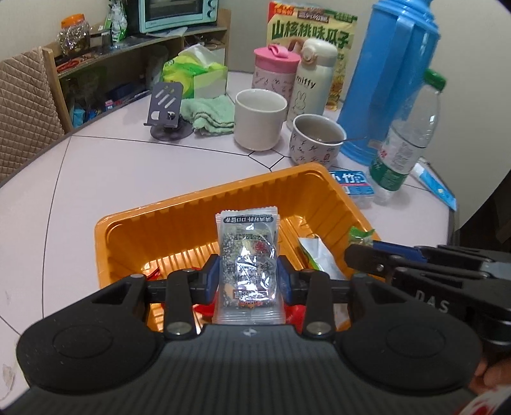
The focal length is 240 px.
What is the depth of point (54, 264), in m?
0.228
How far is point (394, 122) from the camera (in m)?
0.267
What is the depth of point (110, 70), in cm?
98.4
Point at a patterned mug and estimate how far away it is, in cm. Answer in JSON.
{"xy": [322, 147], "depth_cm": 32.5}
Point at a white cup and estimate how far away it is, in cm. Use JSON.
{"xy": [259, 113], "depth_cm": 33.3}
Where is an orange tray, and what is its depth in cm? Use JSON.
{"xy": [171, 235], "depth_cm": 24.9}
